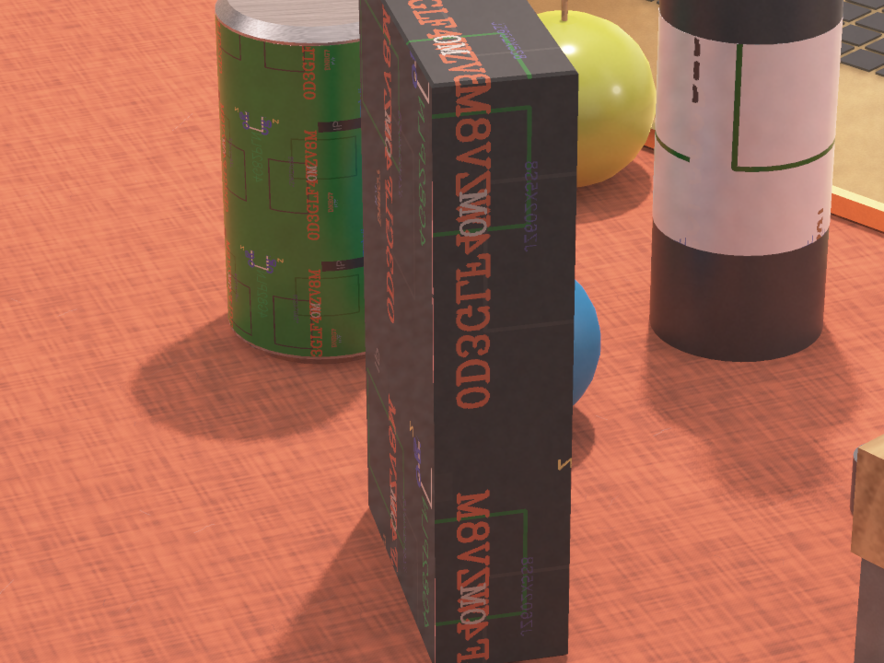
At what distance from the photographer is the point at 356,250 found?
96.6 cm

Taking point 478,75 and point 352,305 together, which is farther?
point 352,305

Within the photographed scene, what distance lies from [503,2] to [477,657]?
184 mm

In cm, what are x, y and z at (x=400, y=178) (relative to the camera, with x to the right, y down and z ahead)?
(-1.1, -4.2, 79.5)

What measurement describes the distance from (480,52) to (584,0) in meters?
0.497

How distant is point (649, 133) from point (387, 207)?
0.334 metres

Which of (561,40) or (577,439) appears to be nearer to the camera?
(577,439)

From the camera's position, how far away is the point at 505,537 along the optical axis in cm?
80.9

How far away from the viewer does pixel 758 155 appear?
95.1cm

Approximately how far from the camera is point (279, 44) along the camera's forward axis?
931mm

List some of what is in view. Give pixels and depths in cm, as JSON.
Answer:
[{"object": "can", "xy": [293, 176], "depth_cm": 95.1}]

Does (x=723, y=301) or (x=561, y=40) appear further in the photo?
(x=561, y=40)

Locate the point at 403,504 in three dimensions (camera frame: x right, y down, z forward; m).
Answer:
(-0.011, 0.050, 0.844)

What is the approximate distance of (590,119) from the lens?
42.21 inches

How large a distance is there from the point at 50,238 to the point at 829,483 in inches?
12.55

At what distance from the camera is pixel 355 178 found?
954 mm

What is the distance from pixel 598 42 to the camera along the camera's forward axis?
3.540 ft

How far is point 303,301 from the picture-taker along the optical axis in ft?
3.189
